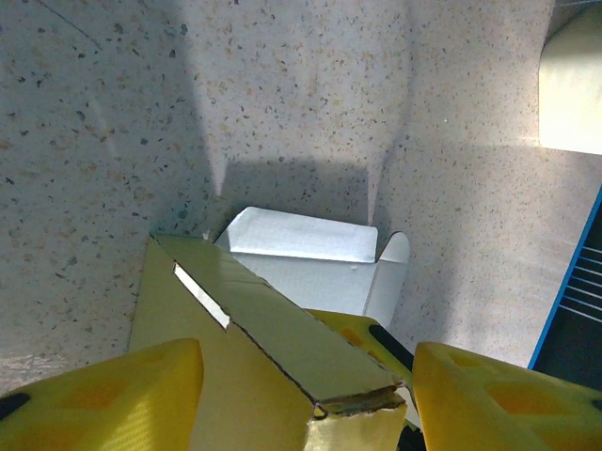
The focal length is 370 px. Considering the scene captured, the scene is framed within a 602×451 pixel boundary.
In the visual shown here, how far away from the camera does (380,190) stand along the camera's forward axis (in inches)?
10.46

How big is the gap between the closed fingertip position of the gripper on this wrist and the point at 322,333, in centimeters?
1.6

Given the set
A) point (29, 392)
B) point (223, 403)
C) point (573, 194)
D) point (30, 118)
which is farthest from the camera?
point (573, 194)

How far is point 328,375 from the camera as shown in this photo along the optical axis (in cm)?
8.7

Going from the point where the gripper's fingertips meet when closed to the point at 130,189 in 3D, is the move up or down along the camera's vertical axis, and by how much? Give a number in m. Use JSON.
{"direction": "up", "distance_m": 0.050}

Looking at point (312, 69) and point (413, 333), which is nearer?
point (312, 69)

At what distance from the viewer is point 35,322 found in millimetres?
155

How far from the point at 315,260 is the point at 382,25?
154 mm

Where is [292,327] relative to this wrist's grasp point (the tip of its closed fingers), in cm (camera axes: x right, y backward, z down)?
(-0.4, -1.6, -0.4)

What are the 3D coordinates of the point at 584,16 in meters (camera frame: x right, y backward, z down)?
(0.281, -0.360, -0.207)

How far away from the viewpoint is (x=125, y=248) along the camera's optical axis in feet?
0.56

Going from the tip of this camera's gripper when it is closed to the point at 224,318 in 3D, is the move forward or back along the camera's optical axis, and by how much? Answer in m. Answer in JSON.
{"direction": "forward", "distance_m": 0.019}

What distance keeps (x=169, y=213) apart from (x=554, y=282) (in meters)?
0.61

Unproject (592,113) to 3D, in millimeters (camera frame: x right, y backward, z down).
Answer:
(276, -344, -106)

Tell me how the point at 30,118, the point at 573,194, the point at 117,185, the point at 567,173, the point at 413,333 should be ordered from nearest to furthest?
the point at 30,118, the point at 117,185, the point at 413,333, the point at 567,173, the point at 573,194

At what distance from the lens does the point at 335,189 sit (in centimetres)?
23.9

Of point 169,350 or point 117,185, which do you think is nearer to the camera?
point 169,350

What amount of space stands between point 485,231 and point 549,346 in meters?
0.41

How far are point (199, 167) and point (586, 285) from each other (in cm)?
71.4

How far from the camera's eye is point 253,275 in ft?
0.49

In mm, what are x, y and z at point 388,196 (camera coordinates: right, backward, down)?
(65, -273, -21)

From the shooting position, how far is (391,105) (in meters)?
0.25

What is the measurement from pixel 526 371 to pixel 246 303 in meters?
0.08

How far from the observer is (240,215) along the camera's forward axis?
202mm

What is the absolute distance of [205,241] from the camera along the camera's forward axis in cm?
18.6

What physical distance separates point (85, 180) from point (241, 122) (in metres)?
0.08

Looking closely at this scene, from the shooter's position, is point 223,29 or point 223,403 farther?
point 223,29
